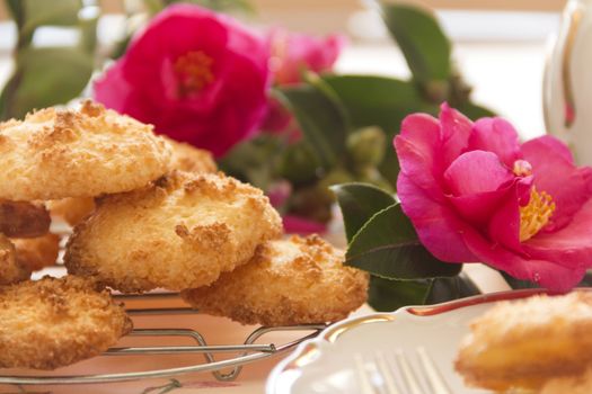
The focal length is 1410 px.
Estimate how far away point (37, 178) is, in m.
0.413
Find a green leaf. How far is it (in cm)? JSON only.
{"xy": [395, 249], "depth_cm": 44.3}
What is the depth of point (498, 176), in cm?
42.7
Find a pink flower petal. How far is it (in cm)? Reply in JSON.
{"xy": [523, 265], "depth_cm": 42.6}
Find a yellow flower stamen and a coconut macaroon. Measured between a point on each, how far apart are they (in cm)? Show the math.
Yellow flower stamen: pixel (536, 214), depth ≈ 44.1 cm
Coconut macaroon: pixel (173, 232), depth ≈ 41.8 cm
Gap across the image ≈ 11.2 cm
Depth gap = 44.1 - 41.8 = 2.3 cm
Total distance = sqrt(gap across the image^2 + depth gap^2) = sqrt(11.2^2 + 2.3^2) = 11.4 cm
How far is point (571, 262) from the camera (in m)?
0.426
